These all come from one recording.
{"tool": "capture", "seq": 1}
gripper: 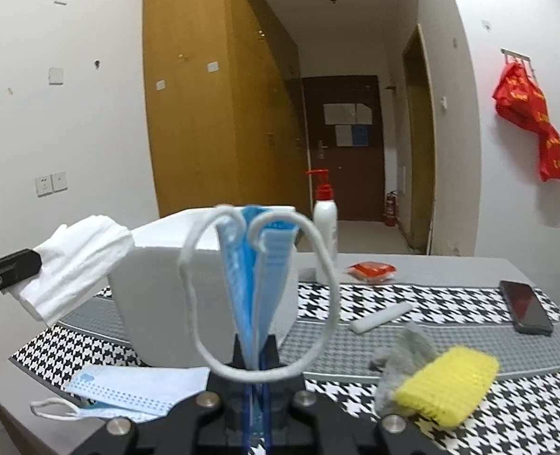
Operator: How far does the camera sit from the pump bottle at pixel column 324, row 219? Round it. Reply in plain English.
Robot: The pump bottle at pixel column 324, row 219 appears at a camera distance of 0.5 m.
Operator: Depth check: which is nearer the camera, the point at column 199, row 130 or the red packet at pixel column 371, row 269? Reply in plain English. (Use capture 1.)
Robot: Checking the point at column 199, row 130 against the red packet at pixel column 371, row 269, the one with less depth is the red packet at pixel column 371, row 269.
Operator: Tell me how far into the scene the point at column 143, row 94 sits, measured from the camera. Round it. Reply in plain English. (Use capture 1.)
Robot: Seen from the camera, the point at column 143, row 94 lies at a depth of 1.6 m.
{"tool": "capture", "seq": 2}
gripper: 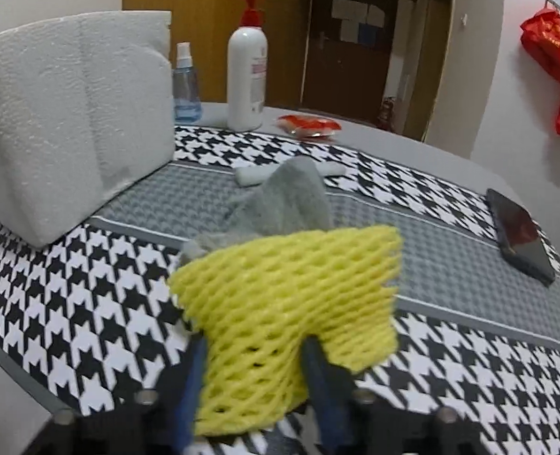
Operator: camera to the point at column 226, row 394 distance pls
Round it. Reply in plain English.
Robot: The point at column 226, row 394 appears at a camera distance of 0.1 m.
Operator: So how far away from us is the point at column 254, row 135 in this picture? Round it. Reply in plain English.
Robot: Relative to the camera, the point at column 254, row 135 sits at a depth of 0.4 m.
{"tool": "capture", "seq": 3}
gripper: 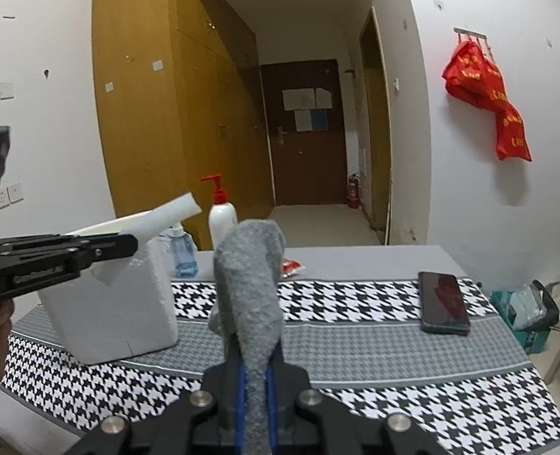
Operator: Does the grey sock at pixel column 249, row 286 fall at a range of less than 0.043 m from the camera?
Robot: nope
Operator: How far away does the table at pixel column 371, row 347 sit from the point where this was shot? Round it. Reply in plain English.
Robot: From where the picture was taken, the table at pixel column 371, row 347 is about 0.3 m away.
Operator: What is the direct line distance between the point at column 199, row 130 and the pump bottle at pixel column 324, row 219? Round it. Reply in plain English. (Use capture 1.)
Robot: The Euclidean distance from the point at column 199, row 130 to the pump bottle at pixel column 324, row 219 measures 1.3 m.
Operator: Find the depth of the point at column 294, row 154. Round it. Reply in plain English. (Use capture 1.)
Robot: The distance from the camera to the point at column 294, row 154 is 3.1 m.
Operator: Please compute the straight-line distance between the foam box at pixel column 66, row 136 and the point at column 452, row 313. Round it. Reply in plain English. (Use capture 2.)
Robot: The estimated distance from the point at column 452, row 313 to the foam box at pixel column 66, row 136 is 0.3 m.
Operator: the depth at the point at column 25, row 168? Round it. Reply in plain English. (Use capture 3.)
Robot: The estimated depth of the point at column 25, row 168 from the camera is 1.0 m.
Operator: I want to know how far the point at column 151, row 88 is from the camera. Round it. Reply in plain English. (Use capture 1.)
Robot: In camera coordinates, the point at column 151, row 88 has a depth of 1.5 m.
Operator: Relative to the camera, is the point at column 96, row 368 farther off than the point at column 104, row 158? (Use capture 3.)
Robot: nope
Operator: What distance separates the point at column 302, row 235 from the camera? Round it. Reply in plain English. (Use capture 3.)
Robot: The range from the camera to the point at column 302, row 235 is 3.0 m.
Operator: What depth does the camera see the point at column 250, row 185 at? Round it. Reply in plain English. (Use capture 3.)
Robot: Looking through the camera, the point at column 250, row 185 is about 3.0 m away.
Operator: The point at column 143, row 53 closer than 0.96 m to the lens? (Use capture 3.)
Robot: nope
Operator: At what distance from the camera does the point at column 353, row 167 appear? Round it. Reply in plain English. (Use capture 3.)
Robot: The point at column 353, row 167 lies at roughly 3.9 m from the camera.
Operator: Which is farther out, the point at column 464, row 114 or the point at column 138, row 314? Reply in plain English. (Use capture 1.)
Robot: Between the point at column 464, row 114 and the point at column 138, row 314, the more distant from the lens is the point at column 464, row 114.
